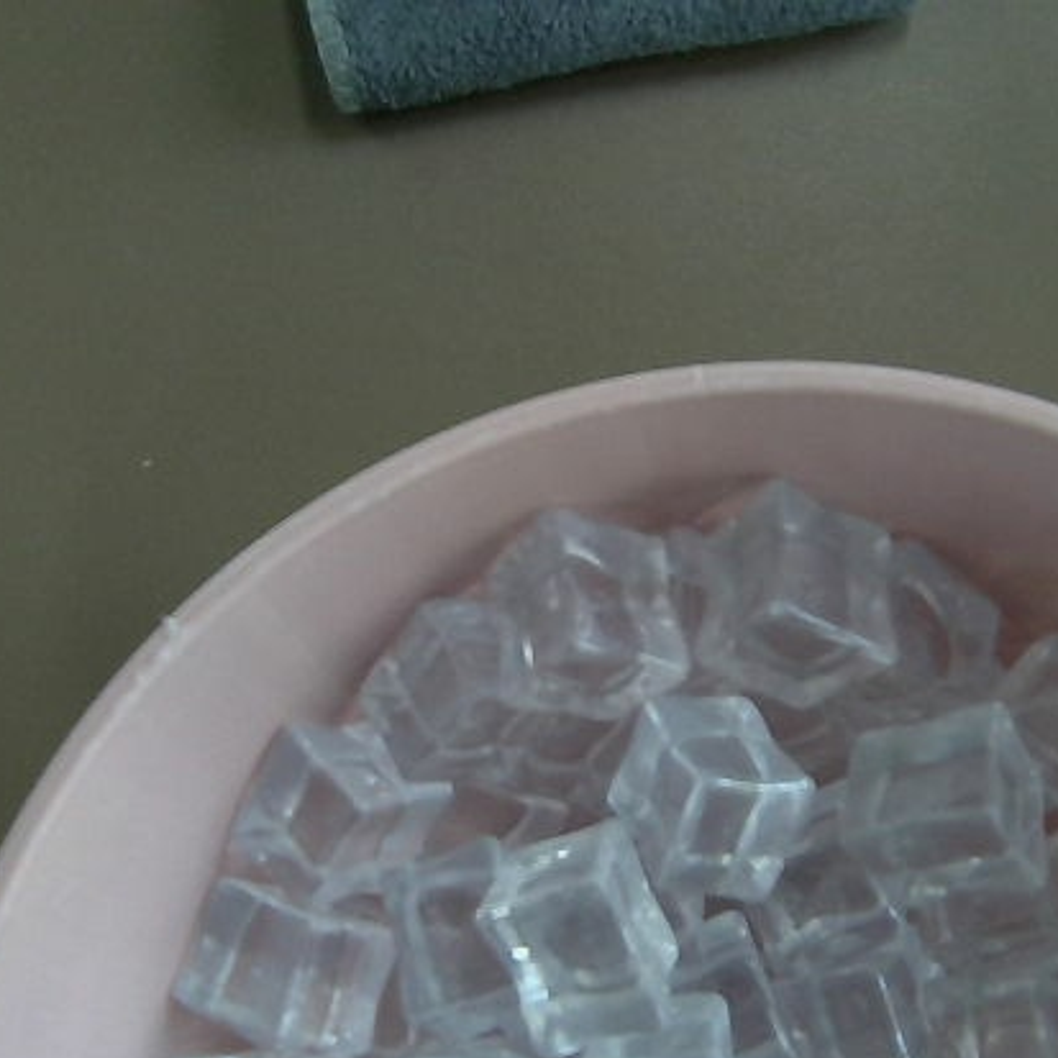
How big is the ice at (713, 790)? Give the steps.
True size ≈ 3.1 cm
Edges: (673, 890), (749, 702)
Size in pixels = √((749 - 673)² + (890 - 702)²) = 203 px
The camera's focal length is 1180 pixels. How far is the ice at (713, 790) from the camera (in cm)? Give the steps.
Depth = focal length · true size / size in pixels = 1180 · 3.1 / 203 = 18.0 cm
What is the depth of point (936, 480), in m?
0.154
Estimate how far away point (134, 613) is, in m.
0.238
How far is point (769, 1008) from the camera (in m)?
0.179
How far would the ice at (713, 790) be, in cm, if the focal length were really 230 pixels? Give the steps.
Depth = focal length · true size / size in pixels = 230 · 3.1 / 203 = 3.5 cm
